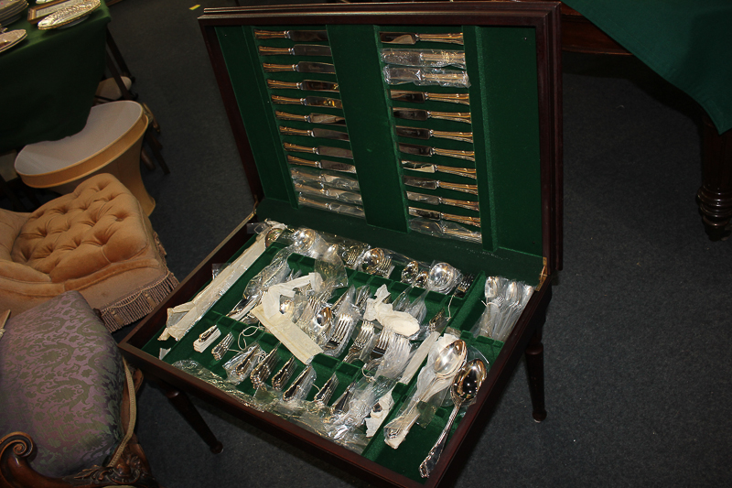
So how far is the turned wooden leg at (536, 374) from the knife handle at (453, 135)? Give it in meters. 0.816 m
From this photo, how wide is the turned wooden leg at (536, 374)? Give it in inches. 1.7 in
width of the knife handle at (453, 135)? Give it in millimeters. 19 mm
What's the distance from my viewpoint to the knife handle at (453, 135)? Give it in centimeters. 183.1 cm
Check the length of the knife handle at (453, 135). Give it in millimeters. 109 mm
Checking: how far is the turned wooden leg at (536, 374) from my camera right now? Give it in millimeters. 2164 mm
